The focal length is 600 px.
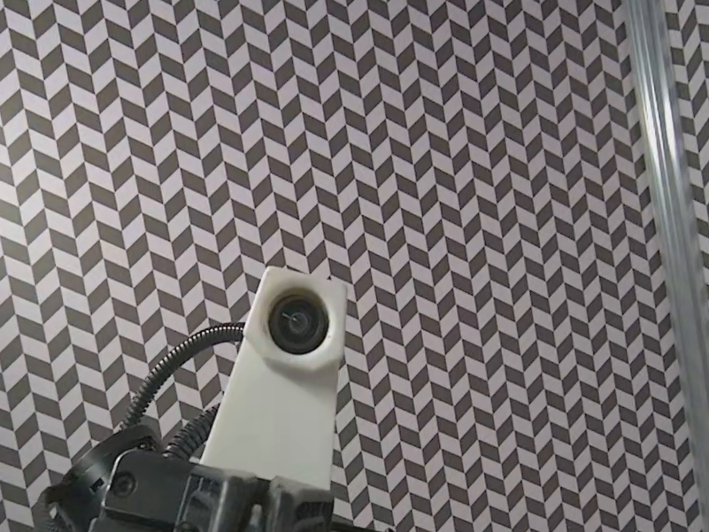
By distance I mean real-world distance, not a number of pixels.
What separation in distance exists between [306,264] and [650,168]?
18.35 inches

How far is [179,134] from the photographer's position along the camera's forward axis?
696 mm

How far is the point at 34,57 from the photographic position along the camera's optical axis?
2.204 feet

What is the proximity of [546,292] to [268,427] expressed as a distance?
2.079 feet

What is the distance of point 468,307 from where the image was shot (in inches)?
29.25

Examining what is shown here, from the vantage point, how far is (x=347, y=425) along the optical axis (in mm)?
689

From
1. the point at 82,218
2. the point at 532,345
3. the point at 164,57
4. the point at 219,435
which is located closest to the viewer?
the point at 219,435

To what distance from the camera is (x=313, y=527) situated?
0.588 ft

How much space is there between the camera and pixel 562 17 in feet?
2.714

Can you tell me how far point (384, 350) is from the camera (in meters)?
0.712

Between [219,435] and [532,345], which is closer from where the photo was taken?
[219,435]

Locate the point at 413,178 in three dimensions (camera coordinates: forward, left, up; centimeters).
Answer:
(75.1, -7.3, 9.2)

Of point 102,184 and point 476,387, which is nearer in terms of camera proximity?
point 102,184

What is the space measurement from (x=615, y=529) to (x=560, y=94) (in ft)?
1.733

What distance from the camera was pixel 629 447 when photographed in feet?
2.508

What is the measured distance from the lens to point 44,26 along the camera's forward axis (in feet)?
2.231

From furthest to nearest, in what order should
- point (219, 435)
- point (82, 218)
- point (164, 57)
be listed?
point (164, 57)
point (82, 218)
point (219, 435)

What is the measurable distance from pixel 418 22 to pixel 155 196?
375mm

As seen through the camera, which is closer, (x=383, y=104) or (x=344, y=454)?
(x=344, y=454)

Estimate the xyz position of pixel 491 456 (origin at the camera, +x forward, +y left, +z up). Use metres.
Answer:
(0.723, -0.172, -0.226)

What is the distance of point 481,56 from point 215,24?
32.2 centimetres

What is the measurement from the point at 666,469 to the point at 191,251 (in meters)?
0.657

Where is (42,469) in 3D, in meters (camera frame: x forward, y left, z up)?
(0.606, 0.342, -0.212)
